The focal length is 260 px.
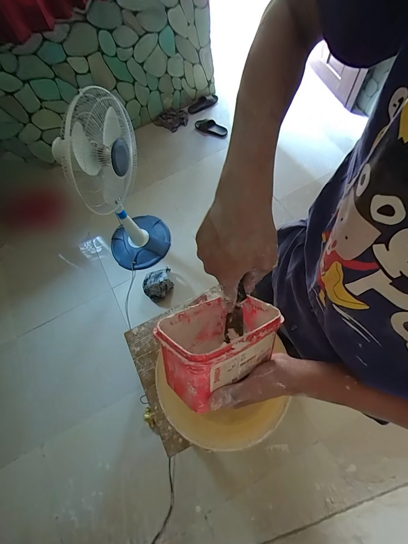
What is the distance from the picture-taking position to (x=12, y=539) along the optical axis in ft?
3.901

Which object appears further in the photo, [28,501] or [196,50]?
[196,50]

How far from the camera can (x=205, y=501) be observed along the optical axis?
1.182m

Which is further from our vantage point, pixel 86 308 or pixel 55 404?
pixel 86 308

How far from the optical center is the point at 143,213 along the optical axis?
178.4 centimetres

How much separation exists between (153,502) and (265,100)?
1.584 meters

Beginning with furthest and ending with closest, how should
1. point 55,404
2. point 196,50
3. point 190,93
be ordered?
1. point 190,93
2. point 196,50
3. point 55,404

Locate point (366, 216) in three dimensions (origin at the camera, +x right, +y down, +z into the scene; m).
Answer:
(0.145, -0.049, 0.233)

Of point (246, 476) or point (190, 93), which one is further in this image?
point (190, 93)

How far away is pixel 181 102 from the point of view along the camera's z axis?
7.050 ft

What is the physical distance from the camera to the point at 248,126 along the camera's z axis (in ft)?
0.957

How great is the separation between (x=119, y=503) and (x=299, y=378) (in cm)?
137.7

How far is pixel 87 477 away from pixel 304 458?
101.9 cm

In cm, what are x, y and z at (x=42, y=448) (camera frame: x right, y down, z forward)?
(-78.9, 86.1, 127.5)

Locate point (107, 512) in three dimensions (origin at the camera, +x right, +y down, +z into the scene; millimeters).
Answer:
(-437, 1092, 1187)

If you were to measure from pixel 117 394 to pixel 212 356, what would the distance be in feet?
4.305

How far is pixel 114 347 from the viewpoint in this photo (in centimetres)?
146.7

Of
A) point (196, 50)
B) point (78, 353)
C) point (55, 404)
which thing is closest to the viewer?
point (55, 404)

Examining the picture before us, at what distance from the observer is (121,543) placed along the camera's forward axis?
114.1 cm

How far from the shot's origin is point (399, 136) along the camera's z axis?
19.1 cm

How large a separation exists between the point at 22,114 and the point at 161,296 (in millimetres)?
1411

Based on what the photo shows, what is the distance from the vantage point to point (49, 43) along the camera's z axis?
1390mm

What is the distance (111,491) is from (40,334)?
881 mm
